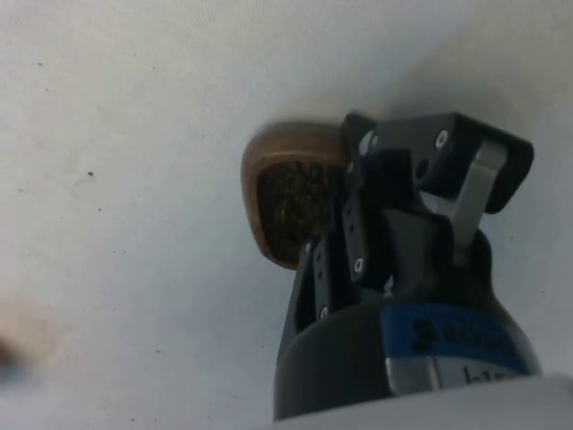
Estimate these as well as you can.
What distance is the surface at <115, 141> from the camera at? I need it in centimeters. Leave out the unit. 28
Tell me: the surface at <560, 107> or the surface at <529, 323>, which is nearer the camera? surface at <560, 107>
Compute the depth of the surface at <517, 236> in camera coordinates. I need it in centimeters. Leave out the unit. 30
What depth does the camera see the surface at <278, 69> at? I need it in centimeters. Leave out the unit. 24
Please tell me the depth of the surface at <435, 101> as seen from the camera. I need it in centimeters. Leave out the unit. 25
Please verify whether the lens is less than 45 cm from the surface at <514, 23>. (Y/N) Y
